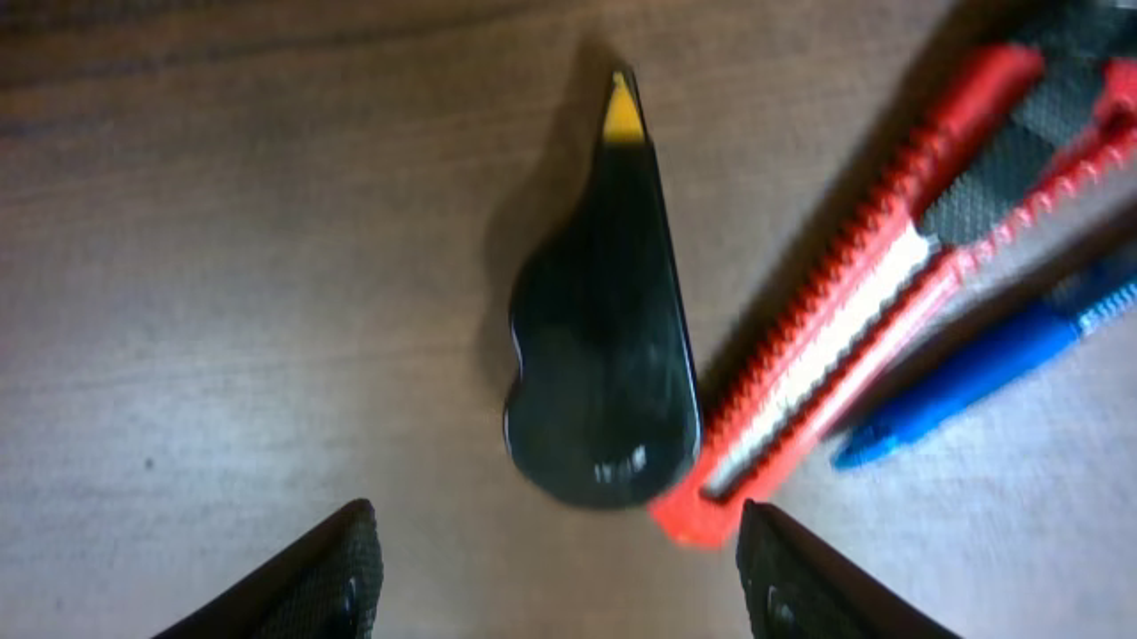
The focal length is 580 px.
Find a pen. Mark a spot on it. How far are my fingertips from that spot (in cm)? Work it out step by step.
Where the fingertips would meet: at (562, 529), depth ≈ 9.5 cm
Pen: at (1091, 295), depth ≈ 11.9 cm
Forward = object depth - fingertip depth = 11.9 - 9.5 = 2.4 cm
Right of the fingertips ≈ 11.1 cm
Down from the fingertips ≈ -4.0 cm
Straight-line distance = sqrt(forward^2 + right^2 + down^2) = sqrt(2.4^2 + 11.1^2 + (-4.0)^2) = 12.0 cm
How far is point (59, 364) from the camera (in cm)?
16.3
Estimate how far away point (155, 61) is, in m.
0.123
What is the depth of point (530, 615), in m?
0.189
